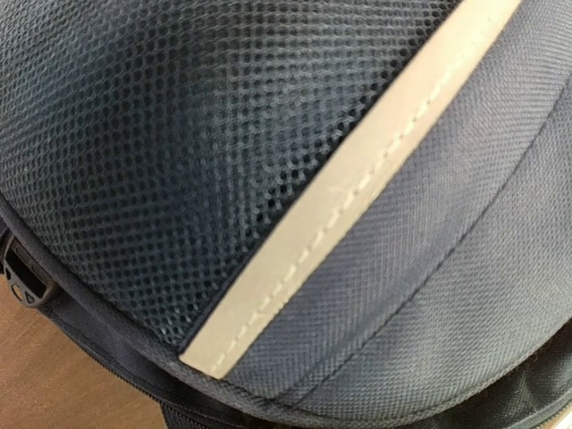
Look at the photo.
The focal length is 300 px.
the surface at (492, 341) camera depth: 6.2 centimeters
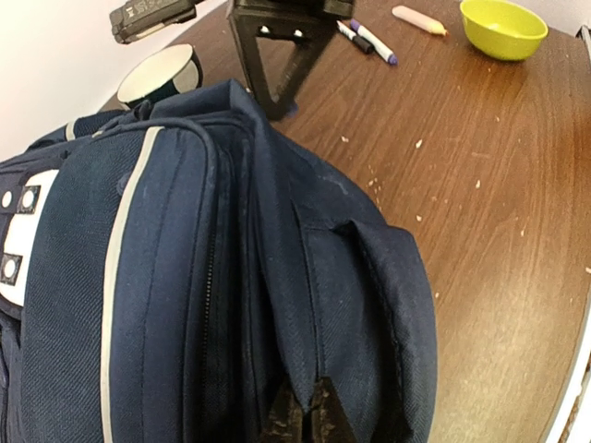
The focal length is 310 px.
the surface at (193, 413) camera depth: 9.7 centimeters
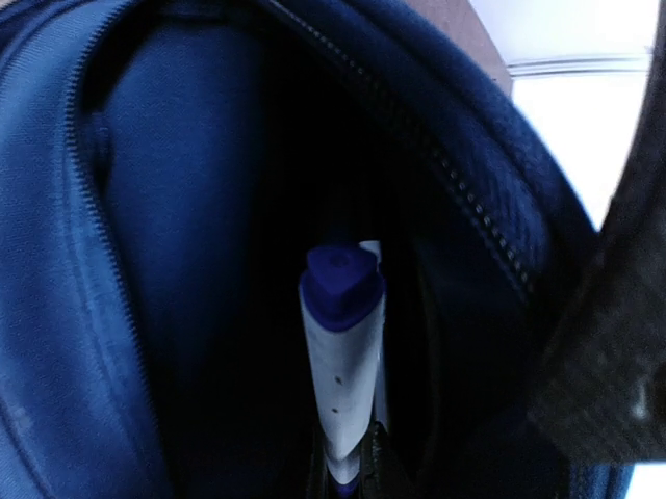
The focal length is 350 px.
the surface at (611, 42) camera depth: 43.2 centimeters
